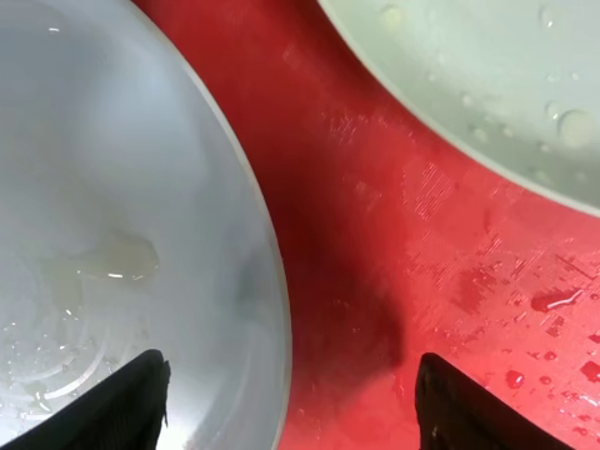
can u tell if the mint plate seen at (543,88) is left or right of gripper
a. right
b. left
a.
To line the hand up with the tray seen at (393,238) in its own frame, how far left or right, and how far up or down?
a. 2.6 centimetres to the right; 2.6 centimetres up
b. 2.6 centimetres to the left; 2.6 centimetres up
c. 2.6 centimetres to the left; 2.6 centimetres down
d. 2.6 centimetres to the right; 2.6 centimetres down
a.
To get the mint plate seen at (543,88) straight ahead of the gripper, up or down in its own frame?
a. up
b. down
a.
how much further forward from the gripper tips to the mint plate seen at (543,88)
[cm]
1.7 centimetres
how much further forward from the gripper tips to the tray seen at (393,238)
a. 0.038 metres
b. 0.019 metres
b.
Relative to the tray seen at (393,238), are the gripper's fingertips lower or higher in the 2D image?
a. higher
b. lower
b.
